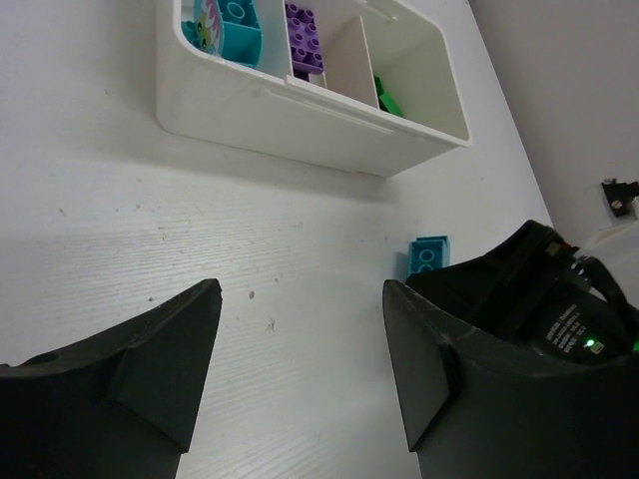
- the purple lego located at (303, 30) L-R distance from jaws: Left 0.9 cm.
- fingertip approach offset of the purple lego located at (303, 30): 27.4 cm.
